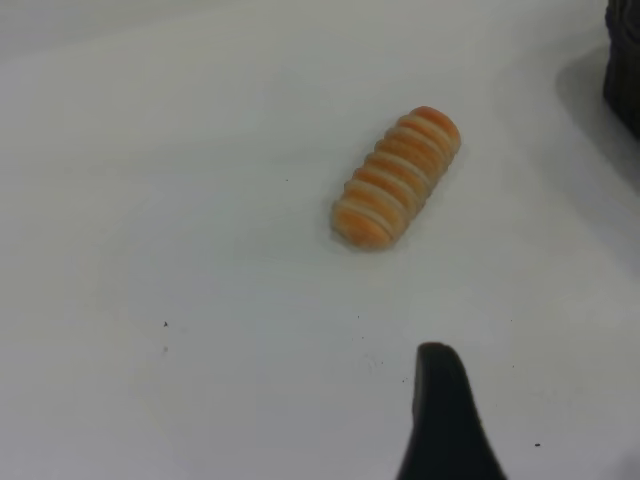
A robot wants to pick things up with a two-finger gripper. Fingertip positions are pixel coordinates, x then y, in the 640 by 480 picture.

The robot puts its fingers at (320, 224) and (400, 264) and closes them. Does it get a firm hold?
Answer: No

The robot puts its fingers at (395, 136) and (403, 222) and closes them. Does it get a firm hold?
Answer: No

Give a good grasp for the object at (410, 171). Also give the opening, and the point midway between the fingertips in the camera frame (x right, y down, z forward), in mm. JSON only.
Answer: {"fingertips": [[355, 159], [438, 205]], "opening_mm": 85, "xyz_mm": [61, -58, 539]}

